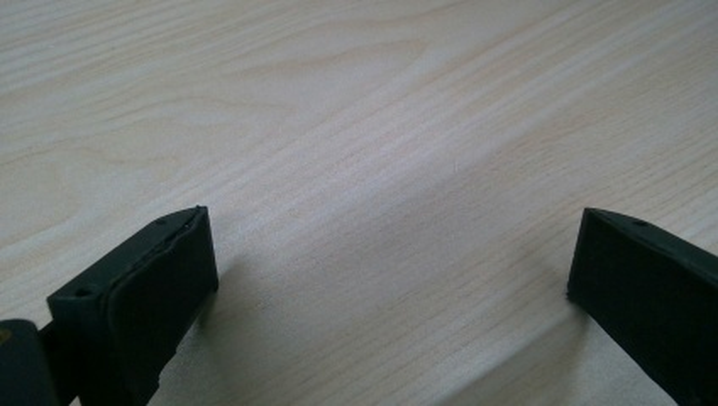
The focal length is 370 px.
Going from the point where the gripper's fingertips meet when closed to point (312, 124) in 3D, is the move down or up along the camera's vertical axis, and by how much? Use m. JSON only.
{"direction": "up", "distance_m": 0.033}

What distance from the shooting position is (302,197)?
110mm

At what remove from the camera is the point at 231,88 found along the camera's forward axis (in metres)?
0.128

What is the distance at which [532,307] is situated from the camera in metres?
0.095

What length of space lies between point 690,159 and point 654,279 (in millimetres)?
76

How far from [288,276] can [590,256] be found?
0.072 m

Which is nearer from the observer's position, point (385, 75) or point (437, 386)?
point (437, 386)

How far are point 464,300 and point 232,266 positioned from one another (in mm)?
63

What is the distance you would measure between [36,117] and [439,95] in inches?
5.40

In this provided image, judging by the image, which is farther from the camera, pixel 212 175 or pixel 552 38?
pixel 552 38

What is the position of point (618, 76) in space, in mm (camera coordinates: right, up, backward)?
(91, 44, -128)

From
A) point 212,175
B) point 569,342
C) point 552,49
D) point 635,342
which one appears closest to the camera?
point 635,342

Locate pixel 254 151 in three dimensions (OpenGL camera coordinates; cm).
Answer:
(-3.3, 1.6, -11.7)

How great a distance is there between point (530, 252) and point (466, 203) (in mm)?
22

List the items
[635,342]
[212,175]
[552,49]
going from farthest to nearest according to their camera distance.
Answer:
[552,49] > [212,175] > [635,342]

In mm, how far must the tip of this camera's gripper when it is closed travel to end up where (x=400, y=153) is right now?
24

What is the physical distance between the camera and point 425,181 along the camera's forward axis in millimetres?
111

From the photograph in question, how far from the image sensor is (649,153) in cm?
11.4

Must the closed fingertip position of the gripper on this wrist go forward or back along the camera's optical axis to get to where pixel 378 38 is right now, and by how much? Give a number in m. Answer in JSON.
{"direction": "forward", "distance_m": 0.024}

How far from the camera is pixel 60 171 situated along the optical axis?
0.375 ft

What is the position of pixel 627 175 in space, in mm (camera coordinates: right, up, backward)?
(81, 9, -111)

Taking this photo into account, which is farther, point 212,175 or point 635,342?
point 212,175

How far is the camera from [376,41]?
0.449ft

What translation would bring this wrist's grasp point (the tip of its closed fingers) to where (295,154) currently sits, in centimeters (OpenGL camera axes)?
(-3.0, 2.3, -0.2)

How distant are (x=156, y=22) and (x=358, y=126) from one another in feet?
0.309

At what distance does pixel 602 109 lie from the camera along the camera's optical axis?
0.122 m

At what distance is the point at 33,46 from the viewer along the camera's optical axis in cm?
13.8
